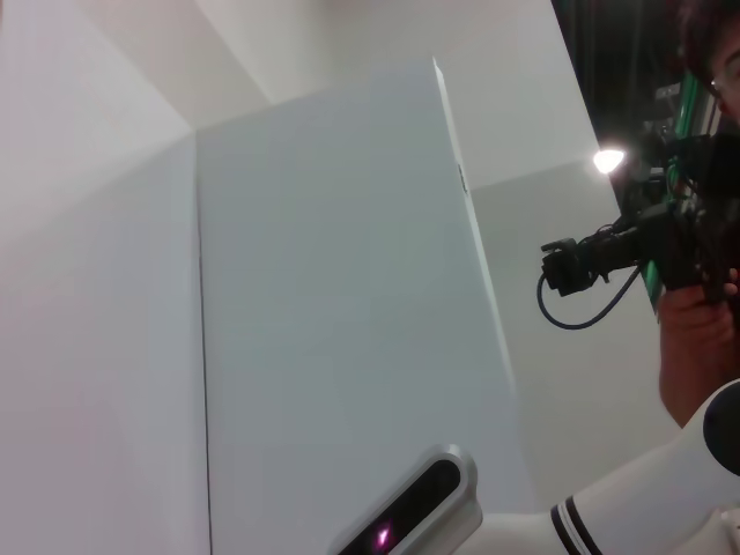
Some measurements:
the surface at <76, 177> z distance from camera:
76.3 centimetres
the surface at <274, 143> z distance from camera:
100.9 centimetres
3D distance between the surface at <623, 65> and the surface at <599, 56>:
14.9 centimetres
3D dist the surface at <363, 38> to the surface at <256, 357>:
156.5 centimetres
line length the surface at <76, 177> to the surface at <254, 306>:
27.3 centimetres
